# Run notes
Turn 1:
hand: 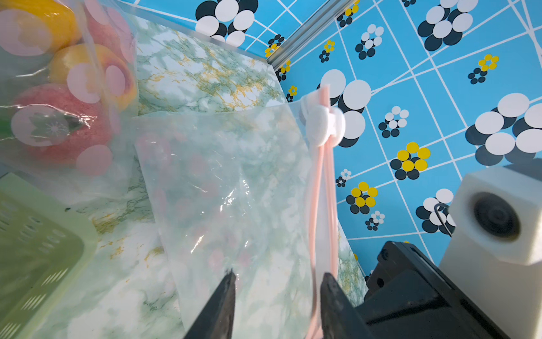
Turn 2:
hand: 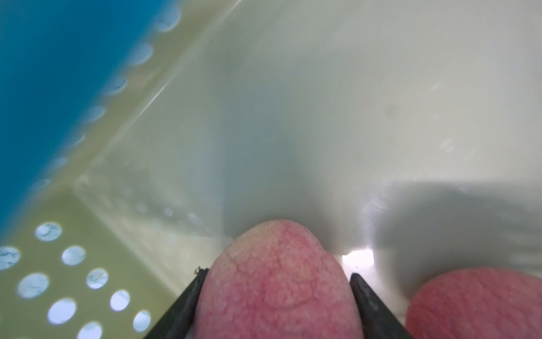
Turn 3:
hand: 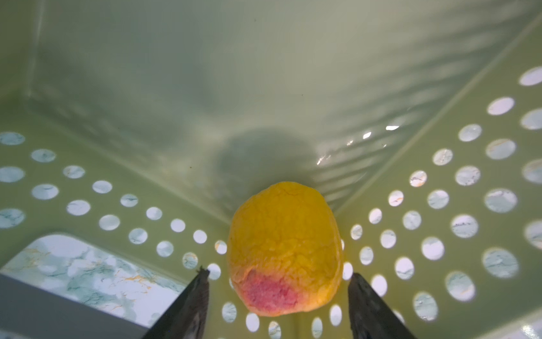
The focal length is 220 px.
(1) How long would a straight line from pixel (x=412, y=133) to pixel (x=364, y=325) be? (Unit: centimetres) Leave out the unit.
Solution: 9.6
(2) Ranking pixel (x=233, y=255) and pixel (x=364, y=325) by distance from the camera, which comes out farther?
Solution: pixel (x=233, y=255)
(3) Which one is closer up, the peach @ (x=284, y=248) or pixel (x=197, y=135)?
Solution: peach @ (x=284, y=248)
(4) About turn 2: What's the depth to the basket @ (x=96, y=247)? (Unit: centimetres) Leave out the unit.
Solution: 11.6
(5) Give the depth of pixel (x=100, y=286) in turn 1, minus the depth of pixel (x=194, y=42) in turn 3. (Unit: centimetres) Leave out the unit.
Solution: 11.0
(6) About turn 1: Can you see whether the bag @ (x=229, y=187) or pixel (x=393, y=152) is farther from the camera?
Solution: pixel (x=393, y=152)
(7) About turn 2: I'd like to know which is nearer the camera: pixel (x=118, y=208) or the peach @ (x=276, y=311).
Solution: peach @ (x=276, y=311)
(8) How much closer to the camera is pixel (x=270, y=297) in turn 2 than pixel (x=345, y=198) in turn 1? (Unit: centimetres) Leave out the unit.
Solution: 61.8
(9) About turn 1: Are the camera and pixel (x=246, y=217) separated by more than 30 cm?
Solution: yes
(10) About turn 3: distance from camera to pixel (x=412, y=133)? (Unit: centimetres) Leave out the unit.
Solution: 12.2
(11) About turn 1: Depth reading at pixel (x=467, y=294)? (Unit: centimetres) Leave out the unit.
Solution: 12.8
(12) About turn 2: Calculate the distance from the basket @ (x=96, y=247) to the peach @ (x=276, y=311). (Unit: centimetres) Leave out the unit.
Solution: 10.5
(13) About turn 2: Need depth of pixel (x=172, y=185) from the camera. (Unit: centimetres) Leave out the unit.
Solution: 11.2
